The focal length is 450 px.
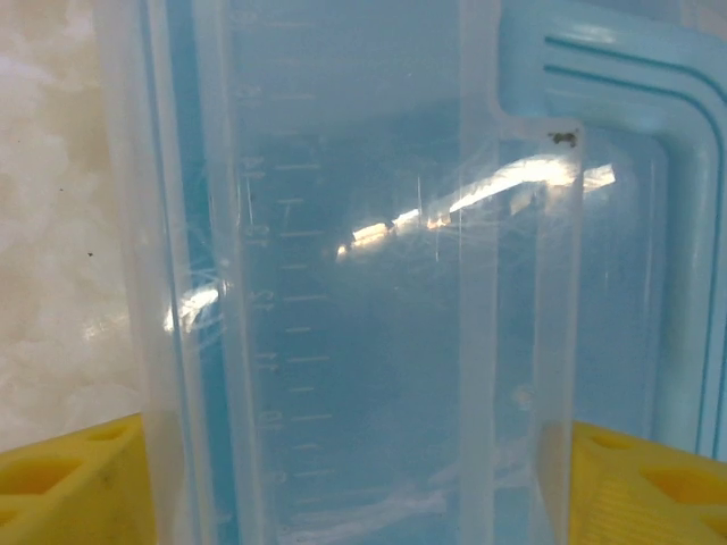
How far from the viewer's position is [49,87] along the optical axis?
174 millimetres

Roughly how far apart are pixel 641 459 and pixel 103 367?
19.7cm

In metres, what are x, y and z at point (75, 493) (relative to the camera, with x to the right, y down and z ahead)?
(-0.040, 0.031, 0.064)

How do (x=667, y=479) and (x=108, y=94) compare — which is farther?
(x=108, y=94)

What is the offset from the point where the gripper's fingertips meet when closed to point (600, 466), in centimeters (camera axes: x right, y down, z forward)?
(4.0, -0.3, -2.0)

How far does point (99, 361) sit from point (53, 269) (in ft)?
0.141

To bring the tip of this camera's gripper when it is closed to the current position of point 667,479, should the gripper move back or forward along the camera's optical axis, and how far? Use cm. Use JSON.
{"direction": "back", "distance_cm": 2.2}

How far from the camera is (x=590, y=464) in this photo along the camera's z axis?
7.6 cm

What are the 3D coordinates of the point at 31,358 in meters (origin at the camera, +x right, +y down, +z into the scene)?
(-0.138, 0.035, 0.188)

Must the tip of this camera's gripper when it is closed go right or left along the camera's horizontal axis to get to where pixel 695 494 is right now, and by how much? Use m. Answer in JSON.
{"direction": "right", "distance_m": 0.054}

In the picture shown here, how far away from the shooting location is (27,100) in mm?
173

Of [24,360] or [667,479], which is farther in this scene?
[24,360]

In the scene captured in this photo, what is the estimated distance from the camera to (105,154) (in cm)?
18.0

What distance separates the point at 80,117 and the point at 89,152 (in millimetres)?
14

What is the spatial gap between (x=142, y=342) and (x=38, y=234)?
60 millimetres

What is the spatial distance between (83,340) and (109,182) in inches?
2.69

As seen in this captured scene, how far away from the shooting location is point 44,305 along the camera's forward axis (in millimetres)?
186

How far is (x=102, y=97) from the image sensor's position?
176 millimetres

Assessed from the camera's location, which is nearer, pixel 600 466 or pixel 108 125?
pixel 600 466

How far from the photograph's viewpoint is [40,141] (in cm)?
17.6

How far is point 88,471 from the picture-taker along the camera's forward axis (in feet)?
0.225

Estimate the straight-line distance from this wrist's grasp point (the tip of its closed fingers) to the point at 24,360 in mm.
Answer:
170

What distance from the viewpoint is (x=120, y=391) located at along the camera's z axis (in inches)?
7.68

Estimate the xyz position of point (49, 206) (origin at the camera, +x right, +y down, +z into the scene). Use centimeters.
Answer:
(-12.5, -2.9, 18.0)

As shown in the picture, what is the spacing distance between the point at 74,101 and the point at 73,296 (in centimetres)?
7.9
